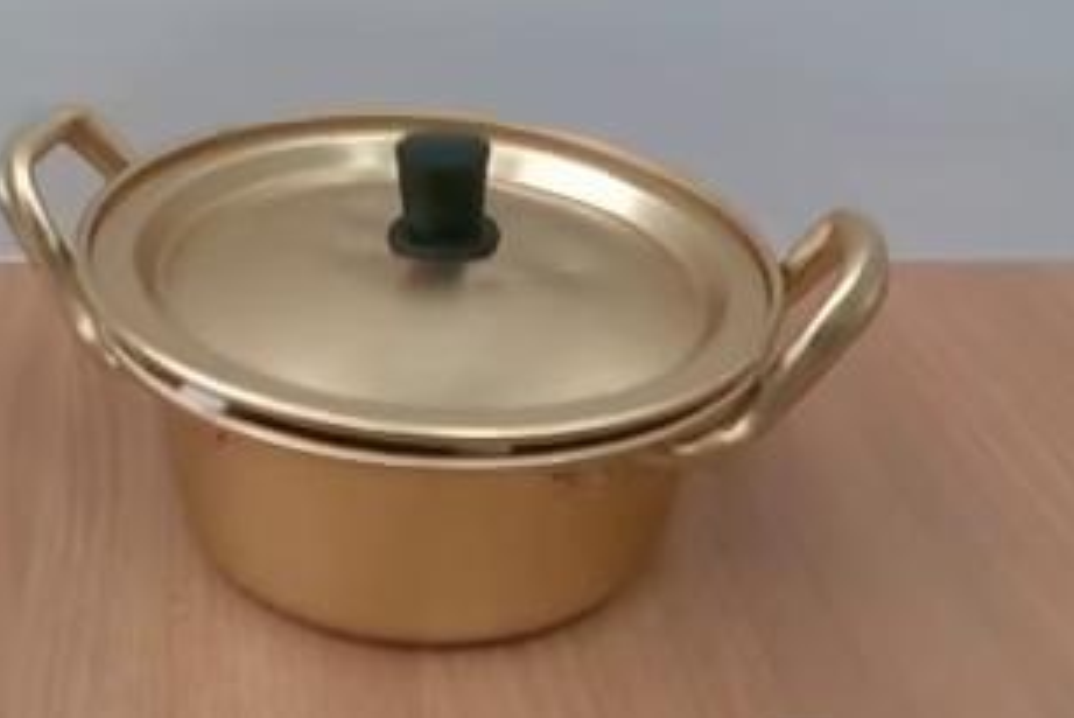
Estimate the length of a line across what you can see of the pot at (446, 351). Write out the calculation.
True span ≈ 12.3 cm
Edge pixels: (434, 643), (444, 121)
Apparent span = √((444 - 434)² + (643 - 121)²) = 522 px
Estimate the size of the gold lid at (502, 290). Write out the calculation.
True span ≈ 16.4 cm
Edge pixels: (80, 252), (774, 315)
Apparent span = √((774 - 80)² + (315 - 252)²) = 697 px
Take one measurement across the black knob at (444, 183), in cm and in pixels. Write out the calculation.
True span ≈ 3.0 cm
Edge pixels: (444, 131), (444, 260)
Apparent span = 260 - 131 = 129 px
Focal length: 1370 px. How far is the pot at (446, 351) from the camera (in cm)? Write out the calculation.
Distance from the camera = focal length · true span / apparent span = 1370 · 12.3 / 522 = 32.3 cm
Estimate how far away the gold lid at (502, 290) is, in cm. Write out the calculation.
Distance from the camera = focal length · true span / apparent span = 1370 · 16.4 / 697 = 32.2 cm
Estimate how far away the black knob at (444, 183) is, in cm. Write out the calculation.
Distance from the camera = focal length · true span / apparent span = 1370 · 3.0 / 129 = 31.9 cm
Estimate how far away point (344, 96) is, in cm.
44.6
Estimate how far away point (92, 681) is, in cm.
30.7
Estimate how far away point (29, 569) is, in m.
0.336
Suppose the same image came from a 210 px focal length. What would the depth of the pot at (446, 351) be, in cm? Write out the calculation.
Distance from the camera = focal length · true span / apparent span = 210 · 12.3 / 522 = 4.9 cm
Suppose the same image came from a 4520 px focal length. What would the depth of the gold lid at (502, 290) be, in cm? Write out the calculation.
Distance from the camera = focal length · true span / apparent span = 4520 · 16.4 / 697 = 106.4 cm
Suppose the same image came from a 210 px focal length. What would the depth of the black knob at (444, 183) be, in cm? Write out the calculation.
Distance from the camera = focal length · true span / apparent span = 210 · 3.0 / 129 = 4.9 cm
